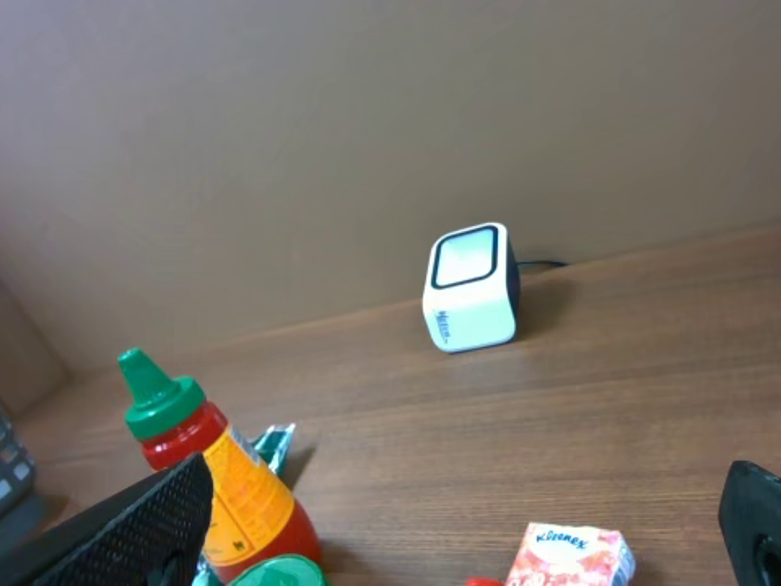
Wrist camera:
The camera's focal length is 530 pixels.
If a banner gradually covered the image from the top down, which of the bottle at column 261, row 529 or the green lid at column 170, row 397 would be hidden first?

The green lid

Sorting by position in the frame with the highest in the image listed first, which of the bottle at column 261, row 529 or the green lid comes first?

The green lid

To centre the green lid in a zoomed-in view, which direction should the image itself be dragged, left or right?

Right

